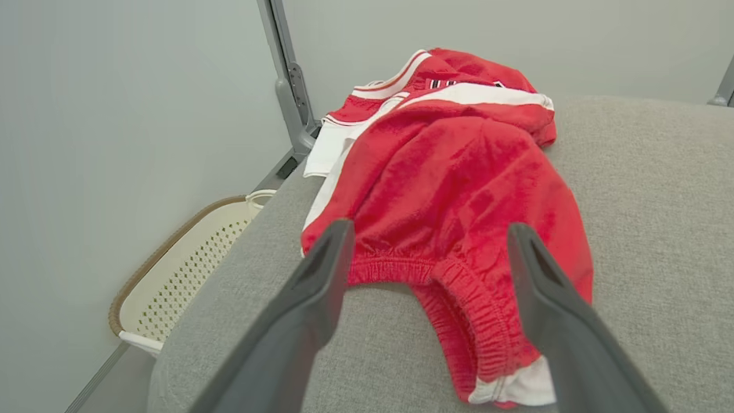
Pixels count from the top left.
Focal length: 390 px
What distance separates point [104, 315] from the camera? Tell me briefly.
The camera sees point [104, 315] at a depth of 59.2 cm.
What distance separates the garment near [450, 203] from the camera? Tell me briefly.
The camera sees the garment near [450, 203] at a depth of 24.2 cm.
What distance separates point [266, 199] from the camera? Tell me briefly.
The camera sees point [266, 199] at a depth of 74.0 cm.
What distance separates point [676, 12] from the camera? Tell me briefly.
The camera sees point [676, 12] at a depth of 62.8 cm.
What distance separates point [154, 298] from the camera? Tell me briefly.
The camera sees point [154, 298] at a depth of 66.0 cm.
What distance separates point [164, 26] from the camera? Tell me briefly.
The camera sees point [164, 26] at a depth of 62.6 cm.
